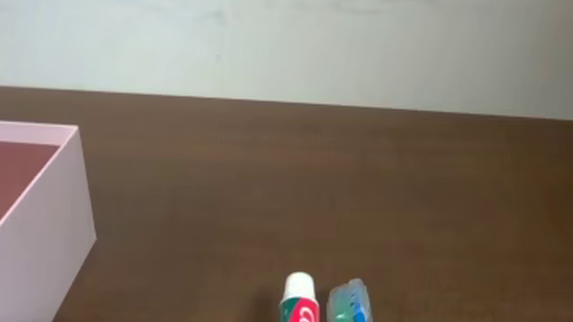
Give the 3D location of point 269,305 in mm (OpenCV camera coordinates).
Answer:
(-11, 94, 337)

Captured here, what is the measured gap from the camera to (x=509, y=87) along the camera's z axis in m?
0.614

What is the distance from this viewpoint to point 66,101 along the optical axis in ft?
1.955

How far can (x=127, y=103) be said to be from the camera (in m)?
0.601

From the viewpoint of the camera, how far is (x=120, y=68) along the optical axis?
61.3cm

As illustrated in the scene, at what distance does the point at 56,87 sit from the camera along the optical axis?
2.056 ft

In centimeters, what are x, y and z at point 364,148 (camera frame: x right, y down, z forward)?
(8.0, -1.3, 53.9)

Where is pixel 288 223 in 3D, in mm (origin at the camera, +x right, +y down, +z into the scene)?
(2, 50, 416)

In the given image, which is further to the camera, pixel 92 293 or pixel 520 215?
pixel 520 215

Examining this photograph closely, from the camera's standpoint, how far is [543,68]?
0.601 meters

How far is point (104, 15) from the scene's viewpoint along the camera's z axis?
22.83 inches

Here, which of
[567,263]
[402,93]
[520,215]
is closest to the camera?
[567,263]

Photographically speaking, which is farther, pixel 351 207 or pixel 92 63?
pixel 92 63

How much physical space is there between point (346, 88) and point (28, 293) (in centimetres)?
43.3

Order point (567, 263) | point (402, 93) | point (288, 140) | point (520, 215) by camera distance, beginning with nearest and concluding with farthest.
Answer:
point (567, 263) < point (520, 215) < point (288, 140) < point (402, 93)

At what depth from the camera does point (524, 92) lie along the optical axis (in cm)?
61.8

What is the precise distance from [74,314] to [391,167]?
0.310 m

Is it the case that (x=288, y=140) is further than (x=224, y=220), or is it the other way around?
(x=288, y=140)

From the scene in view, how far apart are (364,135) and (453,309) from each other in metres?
0.257

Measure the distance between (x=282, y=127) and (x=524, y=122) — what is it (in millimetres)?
294

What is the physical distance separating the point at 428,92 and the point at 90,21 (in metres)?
0.399

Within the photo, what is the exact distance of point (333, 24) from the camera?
58.1cm

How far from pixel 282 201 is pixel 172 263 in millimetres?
115
